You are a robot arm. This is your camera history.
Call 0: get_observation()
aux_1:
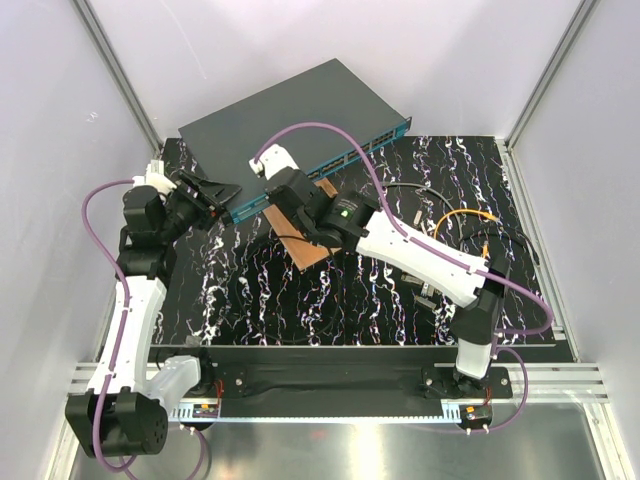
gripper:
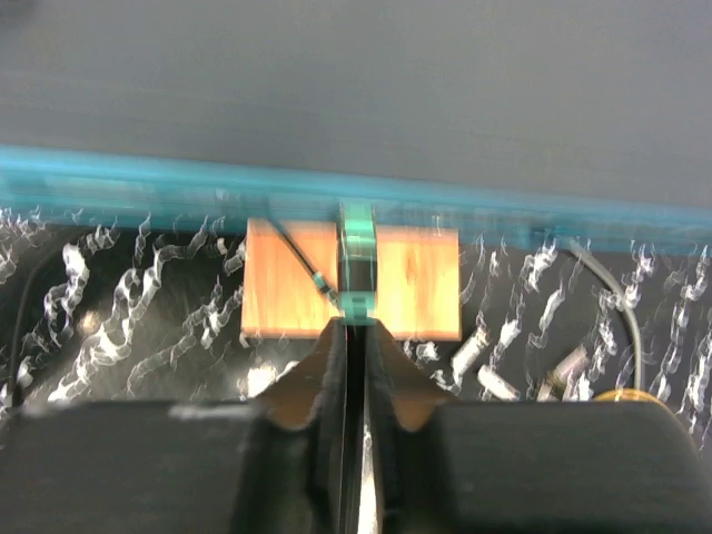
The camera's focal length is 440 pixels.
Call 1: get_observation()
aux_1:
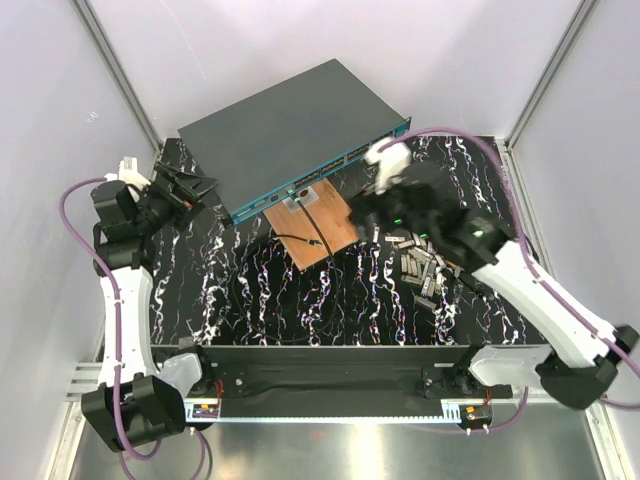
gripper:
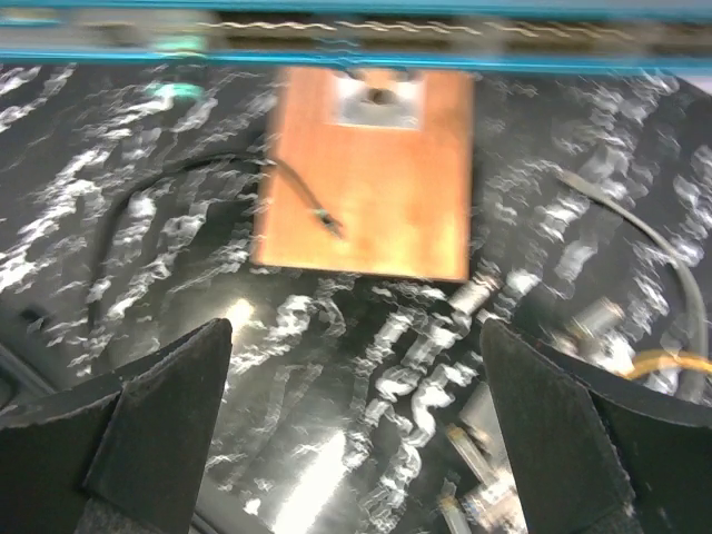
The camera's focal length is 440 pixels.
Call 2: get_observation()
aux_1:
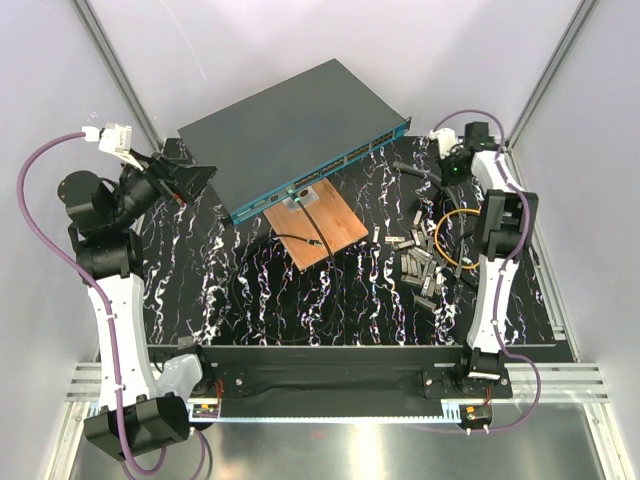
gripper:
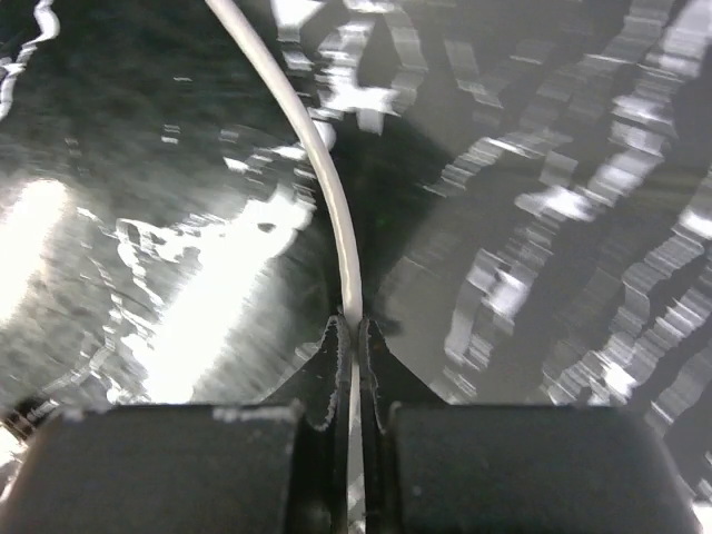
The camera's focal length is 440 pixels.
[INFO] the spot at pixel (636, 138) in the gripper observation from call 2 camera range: 160 millimeters
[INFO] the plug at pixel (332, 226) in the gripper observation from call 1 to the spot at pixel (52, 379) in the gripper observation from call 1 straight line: 336 millimeters
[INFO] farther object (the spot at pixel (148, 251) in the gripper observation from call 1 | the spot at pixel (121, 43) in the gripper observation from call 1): The spot at pixel (148, 251) in the gripper observation from call 1
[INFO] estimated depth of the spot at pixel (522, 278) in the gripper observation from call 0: 507 millimeters
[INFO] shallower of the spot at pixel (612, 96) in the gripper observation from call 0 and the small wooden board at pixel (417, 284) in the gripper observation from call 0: The spot at pixel (612, 96) in the gripper observation from call 0
